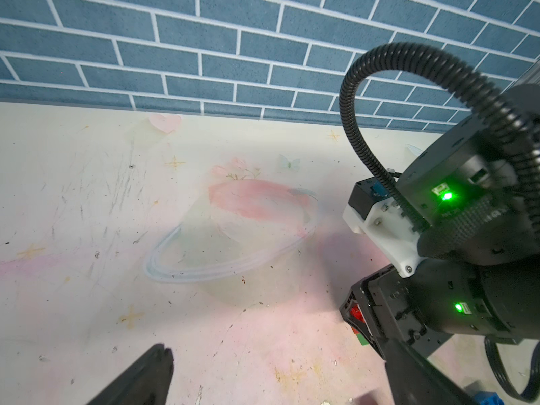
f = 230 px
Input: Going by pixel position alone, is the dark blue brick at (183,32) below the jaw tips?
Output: no
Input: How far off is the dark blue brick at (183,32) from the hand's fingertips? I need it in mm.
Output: 422
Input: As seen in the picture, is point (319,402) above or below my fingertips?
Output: below
